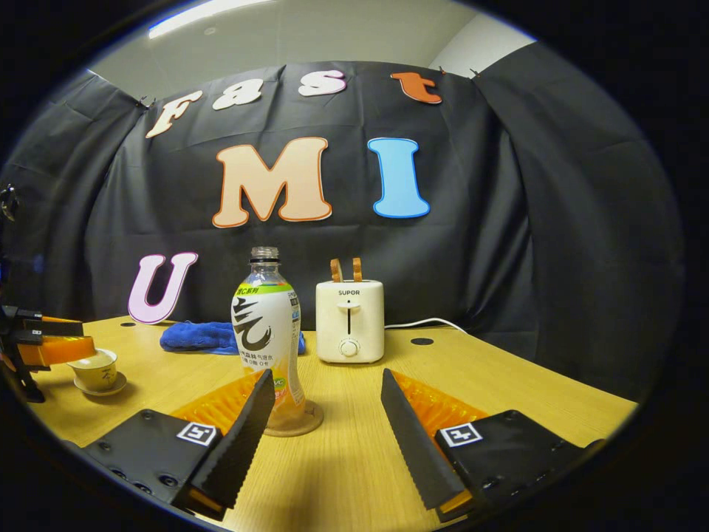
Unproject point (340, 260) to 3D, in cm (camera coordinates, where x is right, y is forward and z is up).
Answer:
(-4.0, 66.8, 1.8)

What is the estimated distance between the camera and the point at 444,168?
64.5 centimetres

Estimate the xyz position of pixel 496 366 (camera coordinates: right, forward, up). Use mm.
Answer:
(251, 323, -193)

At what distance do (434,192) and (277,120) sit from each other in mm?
628

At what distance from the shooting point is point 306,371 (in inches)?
14.55

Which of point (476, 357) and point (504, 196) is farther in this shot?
point (504, 196)

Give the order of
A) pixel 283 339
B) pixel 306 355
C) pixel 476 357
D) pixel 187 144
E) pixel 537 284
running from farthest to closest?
1. pixel 187 144
2. pixel 537 284
3. pixel 306 355
4. pixel 476 357
5. pixel 283 339

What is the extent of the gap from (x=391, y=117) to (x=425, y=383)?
86.5cm

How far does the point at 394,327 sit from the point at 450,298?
189 millimetres

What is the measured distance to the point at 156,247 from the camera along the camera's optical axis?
65.2 centimetres

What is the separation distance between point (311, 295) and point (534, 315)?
0.70 metres

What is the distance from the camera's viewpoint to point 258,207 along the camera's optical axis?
26.23 inches

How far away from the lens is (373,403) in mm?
258

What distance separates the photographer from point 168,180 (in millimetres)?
663

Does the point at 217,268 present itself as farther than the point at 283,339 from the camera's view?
Yes

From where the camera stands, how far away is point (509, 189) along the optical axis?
0.60 meters

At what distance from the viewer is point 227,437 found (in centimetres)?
5.7
